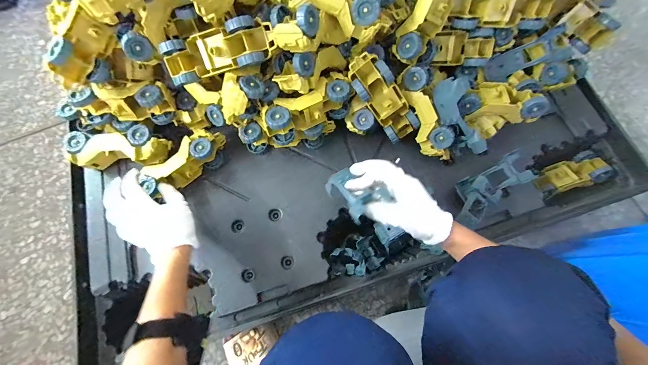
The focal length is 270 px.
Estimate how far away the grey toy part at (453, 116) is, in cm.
48.0
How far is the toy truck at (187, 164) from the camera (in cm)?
50.2
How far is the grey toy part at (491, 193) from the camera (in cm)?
51.1
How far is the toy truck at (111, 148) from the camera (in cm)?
52.3
